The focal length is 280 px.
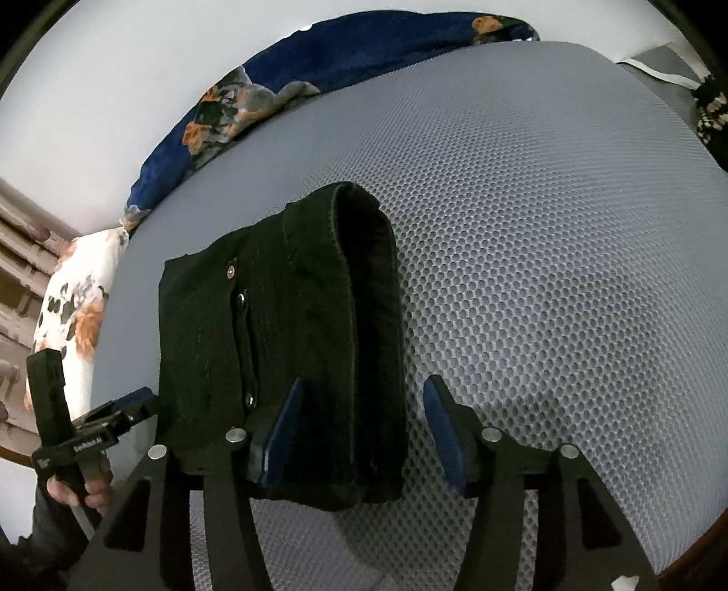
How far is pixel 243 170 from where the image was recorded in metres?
0.34

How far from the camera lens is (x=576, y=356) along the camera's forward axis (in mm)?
104

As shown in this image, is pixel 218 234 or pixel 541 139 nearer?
pixel 541 139

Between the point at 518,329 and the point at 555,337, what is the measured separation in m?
0.02

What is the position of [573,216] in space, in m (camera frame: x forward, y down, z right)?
(0.128, -0.055, 0.127)

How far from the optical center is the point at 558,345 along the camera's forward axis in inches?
4.31

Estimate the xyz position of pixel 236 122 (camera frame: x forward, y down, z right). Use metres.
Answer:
(0.374, -0.323, -0.222)

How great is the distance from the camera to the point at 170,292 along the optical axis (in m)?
0.22

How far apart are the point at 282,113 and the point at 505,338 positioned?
0.49 m

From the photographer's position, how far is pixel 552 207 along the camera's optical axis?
136 mm

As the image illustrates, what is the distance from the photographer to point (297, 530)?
0.12 m

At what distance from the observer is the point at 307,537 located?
11.8cm

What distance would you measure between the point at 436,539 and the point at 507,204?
0.19 metres

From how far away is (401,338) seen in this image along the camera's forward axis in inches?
5.61

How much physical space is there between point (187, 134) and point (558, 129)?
0.58m

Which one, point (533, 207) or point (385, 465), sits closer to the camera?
point (385, 465)

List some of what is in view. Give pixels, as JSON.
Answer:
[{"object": "white floral pillow", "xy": [77, 309]}, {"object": "navy floral blanket", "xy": [364, 54]}]

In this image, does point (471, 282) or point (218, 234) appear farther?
point (218, 234)
